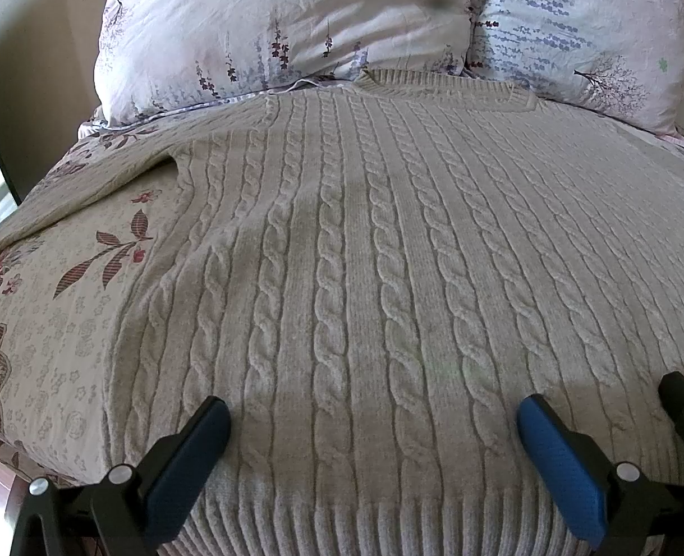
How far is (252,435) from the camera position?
0.104 m

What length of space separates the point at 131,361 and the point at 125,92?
1.450 ft

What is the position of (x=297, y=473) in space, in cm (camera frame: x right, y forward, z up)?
(-1.5, 9.5, -6.0)

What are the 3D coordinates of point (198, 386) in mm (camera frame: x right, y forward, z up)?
(-55, 118, -40)

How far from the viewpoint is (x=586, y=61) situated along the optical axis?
32.8 cm

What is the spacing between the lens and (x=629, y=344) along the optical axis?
0.368 ft

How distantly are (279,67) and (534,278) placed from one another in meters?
0.379

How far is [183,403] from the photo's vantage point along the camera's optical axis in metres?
0.113

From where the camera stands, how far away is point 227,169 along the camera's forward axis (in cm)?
22.4

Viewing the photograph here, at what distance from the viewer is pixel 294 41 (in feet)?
1.103

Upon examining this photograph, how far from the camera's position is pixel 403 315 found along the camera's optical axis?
133 mm

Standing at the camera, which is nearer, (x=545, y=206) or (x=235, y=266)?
(x=235, y=266)

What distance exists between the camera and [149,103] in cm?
38.0

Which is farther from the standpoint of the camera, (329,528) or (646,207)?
(646,207)

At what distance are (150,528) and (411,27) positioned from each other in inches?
18.62

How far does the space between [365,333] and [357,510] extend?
6.5 cm

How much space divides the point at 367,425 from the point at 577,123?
0.416m

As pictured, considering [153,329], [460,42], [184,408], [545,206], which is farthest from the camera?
[460,42]

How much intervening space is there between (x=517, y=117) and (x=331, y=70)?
0.231 m

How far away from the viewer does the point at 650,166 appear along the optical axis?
24.6cm

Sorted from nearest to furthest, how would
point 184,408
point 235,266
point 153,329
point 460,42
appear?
point 184,408, point 153,329, point 235,266, point 460,42

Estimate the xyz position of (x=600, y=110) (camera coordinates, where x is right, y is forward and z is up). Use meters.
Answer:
(0.398, 0.385, 0.282)

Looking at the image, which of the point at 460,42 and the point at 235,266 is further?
the point at 460,42
